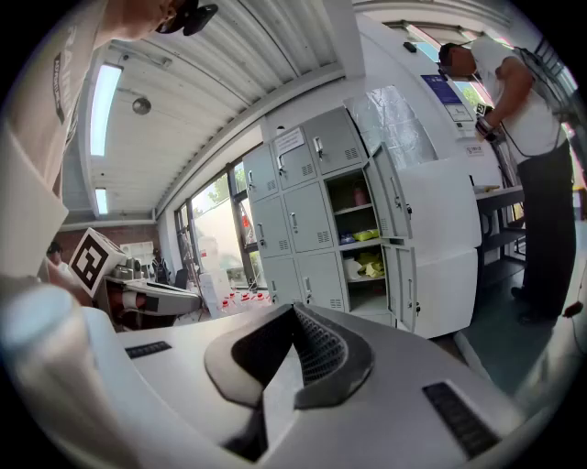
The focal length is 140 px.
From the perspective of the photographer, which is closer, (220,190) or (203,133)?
(203,133)

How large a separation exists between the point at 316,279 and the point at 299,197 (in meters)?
0.559

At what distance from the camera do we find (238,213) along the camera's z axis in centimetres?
218.4

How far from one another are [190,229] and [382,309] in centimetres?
379.9

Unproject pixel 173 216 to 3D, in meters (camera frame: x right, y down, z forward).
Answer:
(-3.466, -0.518, 3.225)

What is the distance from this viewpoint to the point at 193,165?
2.047 metres

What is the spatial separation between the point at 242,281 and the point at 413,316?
2331 mm

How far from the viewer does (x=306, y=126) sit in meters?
0.830

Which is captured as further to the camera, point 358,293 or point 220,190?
point 220,190

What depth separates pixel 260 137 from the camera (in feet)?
5.797

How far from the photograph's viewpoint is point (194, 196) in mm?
2797

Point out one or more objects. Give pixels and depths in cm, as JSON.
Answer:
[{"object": "open locker doors", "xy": [389, 194], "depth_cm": 55.2}]

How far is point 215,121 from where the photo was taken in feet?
5.084

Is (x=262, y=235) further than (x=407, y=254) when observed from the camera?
Yes

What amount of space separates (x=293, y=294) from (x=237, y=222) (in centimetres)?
162.9

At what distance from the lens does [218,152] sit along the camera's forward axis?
6.159 ft

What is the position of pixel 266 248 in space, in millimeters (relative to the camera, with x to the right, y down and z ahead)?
(-215, 108, 1043)

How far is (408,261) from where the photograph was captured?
49.3 centimetres
